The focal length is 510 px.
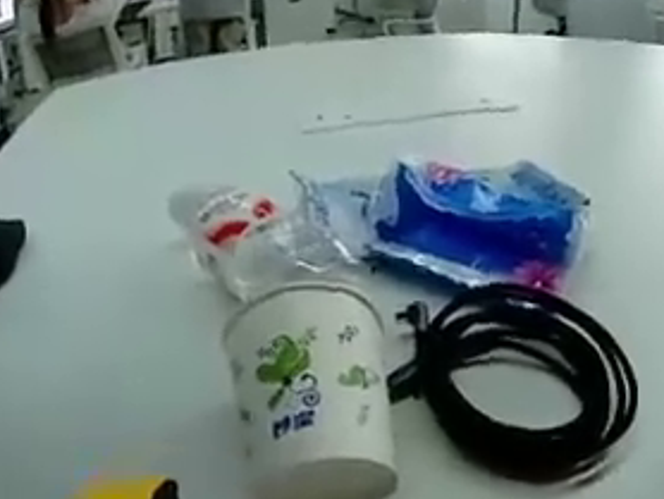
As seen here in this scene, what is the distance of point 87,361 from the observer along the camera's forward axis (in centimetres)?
27.4

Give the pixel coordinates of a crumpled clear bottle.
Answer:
(232, 232)

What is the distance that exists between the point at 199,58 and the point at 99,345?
880mm

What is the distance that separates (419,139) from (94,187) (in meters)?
0.351

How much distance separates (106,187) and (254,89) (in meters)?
0.342

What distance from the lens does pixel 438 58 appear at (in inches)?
35.31

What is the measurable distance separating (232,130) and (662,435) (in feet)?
1.767

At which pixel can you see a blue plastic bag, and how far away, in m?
(471,213), 0.315 m

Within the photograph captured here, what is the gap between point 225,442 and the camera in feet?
0.732

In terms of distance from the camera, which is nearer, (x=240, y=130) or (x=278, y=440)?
(x=278, y=440)

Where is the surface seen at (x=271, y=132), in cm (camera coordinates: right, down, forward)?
(-7.3, -13.4, 57.0)

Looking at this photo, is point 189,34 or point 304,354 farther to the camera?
point 189,34

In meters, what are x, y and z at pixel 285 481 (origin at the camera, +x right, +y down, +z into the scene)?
(-0.019, 0.080, 0.164)

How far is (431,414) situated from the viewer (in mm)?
229

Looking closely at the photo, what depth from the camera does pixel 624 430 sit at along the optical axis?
0.626 ft

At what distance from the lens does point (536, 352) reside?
25.1 centimetres

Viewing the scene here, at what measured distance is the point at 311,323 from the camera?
20.0 cm

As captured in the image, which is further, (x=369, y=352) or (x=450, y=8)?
(x=450, y=8)

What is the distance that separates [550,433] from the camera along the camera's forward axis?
195 mm

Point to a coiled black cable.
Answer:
(519, 376)
